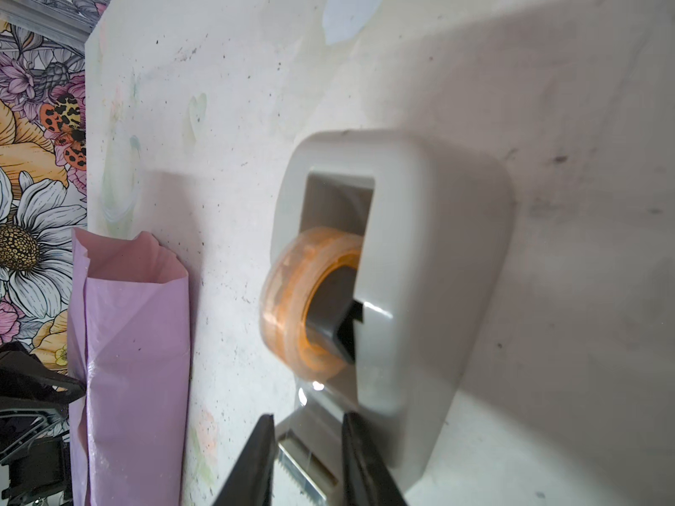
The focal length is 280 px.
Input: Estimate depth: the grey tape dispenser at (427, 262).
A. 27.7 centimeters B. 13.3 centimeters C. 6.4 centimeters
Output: C
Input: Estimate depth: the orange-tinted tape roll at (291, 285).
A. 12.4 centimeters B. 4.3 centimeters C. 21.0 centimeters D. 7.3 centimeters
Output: D
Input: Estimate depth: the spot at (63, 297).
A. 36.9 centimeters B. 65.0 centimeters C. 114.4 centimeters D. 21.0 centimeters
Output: B
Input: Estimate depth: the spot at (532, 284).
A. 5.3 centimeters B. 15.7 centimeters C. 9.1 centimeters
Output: C
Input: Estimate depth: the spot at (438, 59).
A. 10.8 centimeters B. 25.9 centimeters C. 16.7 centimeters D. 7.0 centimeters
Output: A
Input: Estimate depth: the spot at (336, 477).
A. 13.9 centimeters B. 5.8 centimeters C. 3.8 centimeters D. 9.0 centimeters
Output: D
